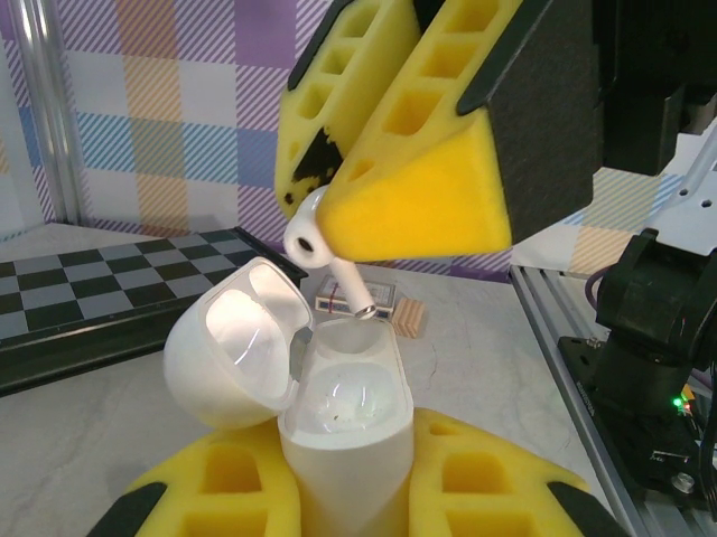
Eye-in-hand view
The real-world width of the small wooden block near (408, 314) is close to 3.0 centimetres.
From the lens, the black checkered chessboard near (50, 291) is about 41.2 centimetres away.
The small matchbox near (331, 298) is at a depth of 49.9 centimetres.
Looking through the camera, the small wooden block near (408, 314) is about 48.5 centimetres away.
